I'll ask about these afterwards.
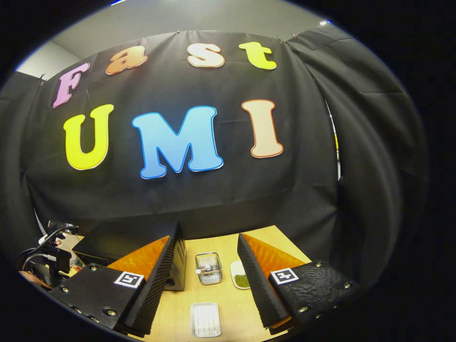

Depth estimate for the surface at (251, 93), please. 24.5 inches
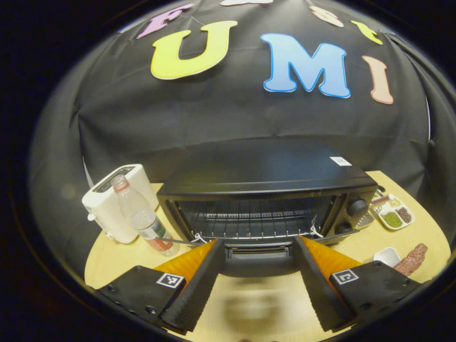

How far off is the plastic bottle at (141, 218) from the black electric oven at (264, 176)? 9.0 inches
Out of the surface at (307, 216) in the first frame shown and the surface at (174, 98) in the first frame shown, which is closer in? The surface at (174, 98) in the first frame shown
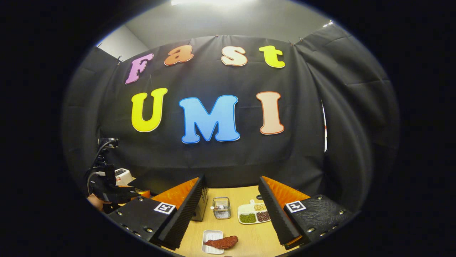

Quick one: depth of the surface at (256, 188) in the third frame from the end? 26.5 inches
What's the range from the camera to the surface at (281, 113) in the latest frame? 26.5 inches
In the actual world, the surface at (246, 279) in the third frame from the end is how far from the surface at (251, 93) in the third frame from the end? 32.9 inches
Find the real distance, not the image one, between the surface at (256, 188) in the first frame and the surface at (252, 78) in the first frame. 23.9 inches
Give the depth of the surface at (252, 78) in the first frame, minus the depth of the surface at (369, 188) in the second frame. 18.2 inches
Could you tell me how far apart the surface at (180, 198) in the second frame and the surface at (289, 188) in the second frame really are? 5.8 inches
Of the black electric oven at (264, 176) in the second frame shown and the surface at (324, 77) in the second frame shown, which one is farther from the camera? The surface at (324, 77) in the second frame shown
